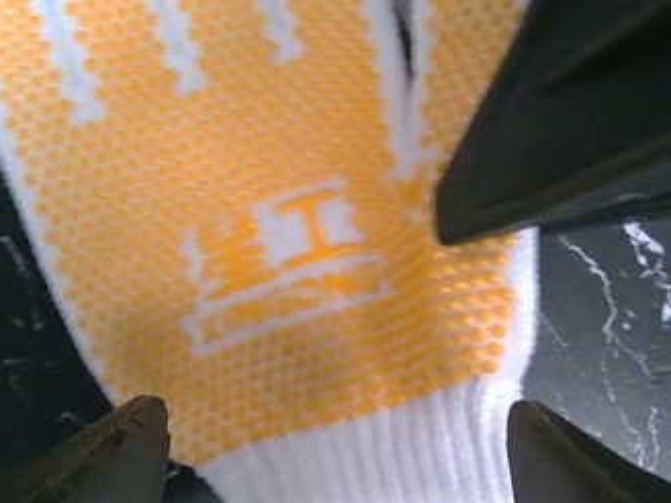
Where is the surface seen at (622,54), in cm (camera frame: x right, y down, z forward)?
(4.6, -3.2, 13.2)

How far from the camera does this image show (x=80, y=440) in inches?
4.69

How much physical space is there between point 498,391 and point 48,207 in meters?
0.115

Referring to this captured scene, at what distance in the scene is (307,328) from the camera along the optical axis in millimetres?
192

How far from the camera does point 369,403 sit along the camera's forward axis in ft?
0.617

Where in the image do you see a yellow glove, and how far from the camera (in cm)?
(113, 68), 19.9 cm

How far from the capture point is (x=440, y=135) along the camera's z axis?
0.191m

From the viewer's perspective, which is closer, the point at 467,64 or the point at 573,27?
the point at 573,27

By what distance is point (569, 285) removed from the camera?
23.0 cm

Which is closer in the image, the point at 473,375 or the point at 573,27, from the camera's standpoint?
the point at 573,27

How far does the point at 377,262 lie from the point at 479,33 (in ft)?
0.188

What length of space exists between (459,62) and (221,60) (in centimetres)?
5.9

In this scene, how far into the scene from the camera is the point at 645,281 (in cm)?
23.4

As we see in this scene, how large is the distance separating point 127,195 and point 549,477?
0.124m

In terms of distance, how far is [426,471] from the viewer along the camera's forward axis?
184 millimetres

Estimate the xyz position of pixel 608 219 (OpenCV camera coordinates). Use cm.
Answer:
(5.4, -0.6, 15.9)

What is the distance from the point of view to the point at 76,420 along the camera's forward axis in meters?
0.204

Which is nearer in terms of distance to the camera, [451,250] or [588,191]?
[588,191]
